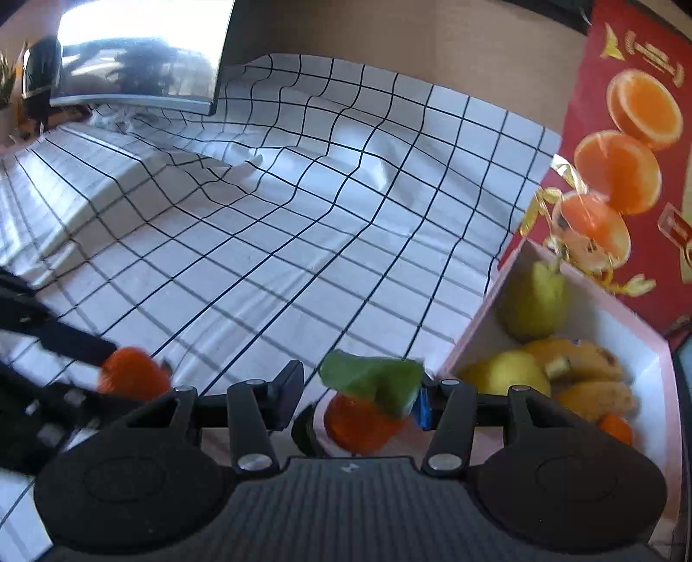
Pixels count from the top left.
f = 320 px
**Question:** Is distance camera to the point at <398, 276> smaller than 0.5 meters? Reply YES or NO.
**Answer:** YES

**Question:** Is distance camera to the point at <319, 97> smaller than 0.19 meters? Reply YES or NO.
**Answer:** NO

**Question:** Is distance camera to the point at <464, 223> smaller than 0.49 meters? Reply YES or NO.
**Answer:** YES

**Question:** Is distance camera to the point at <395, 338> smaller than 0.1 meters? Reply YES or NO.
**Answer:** NO

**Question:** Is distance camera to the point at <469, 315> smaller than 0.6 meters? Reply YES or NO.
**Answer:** YES

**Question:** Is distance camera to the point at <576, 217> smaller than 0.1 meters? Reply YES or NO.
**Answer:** NO

